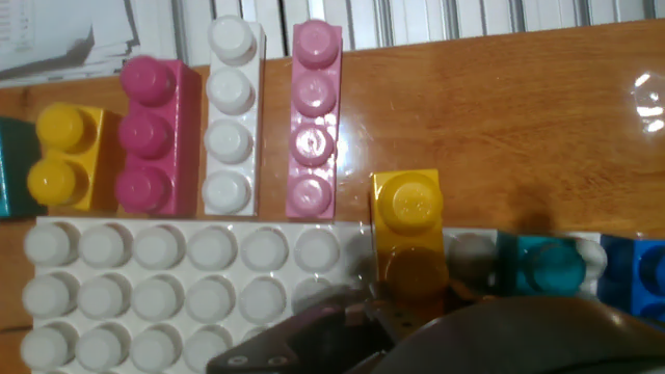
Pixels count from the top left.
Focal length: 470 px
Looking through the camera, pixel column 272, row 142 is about 319 mm away.
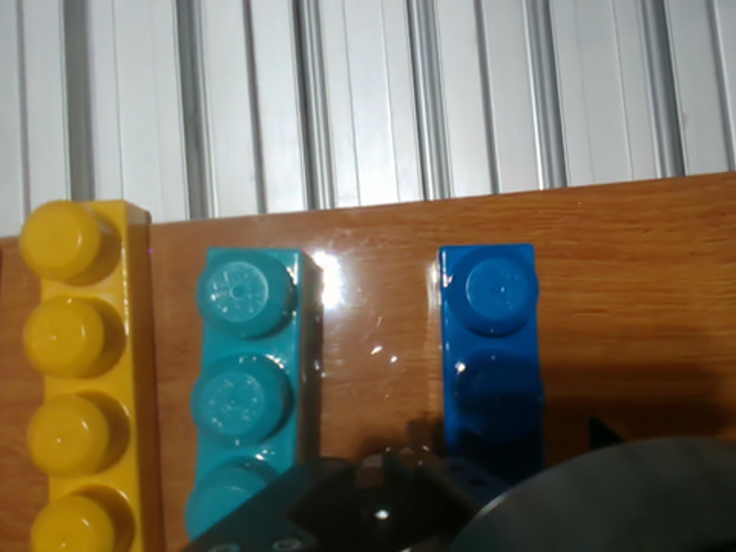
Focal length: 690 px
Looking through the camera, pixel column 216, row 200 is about 269 mm away.
